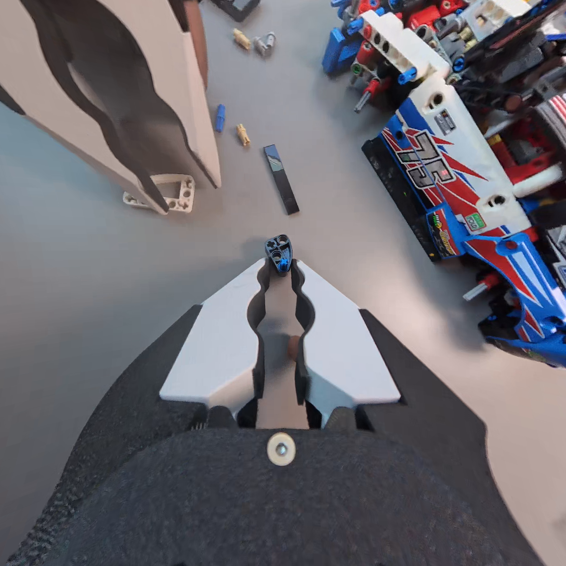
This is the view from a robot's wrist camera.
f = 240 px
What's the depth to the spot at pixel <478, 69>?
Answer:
124 millimeters
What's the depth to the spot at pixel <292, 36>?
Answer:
168 millimeters
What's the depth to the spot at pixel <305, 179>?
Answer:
163 millimeters
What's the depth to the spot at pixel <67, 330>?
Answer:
140 millimeters
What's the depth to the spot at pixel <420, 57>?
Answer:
131 millimeters
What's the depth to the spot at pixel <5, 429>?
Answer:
133 millimeters
